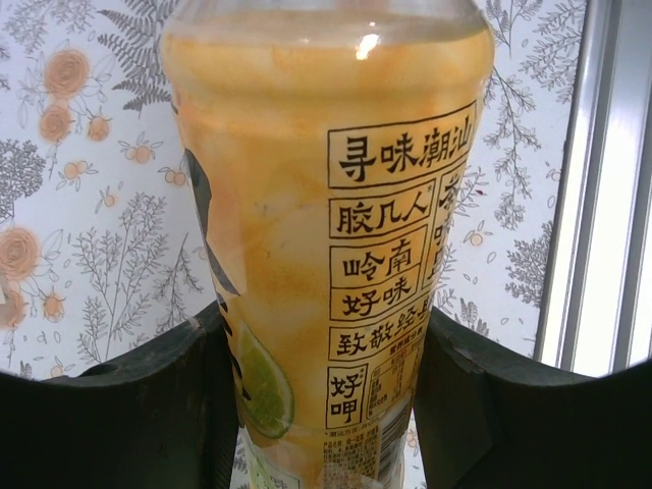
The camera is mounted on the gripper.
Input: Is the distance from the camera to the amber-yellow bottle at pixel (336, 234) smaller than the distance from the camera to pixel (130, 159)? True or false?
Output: True.
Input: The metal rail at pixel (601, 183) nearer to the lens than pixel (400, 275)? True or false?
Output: False.
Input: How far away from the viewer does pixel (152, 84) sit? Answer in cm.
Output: Maybe 30.1 centimetres.
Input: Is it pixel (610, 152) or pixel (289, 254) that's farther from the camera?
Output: Pixel (610, 152) is the farther one.
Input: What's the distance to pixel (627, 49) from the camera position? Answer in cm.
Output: Looks like 25.0 centimetres.
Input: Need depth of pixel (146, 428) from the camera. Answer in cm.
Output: 6.4 centimetres, roughly.
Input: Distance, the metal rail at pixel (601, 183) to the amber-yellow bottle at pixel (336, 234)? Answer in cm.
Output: The distance is about 25.1 centimetres.
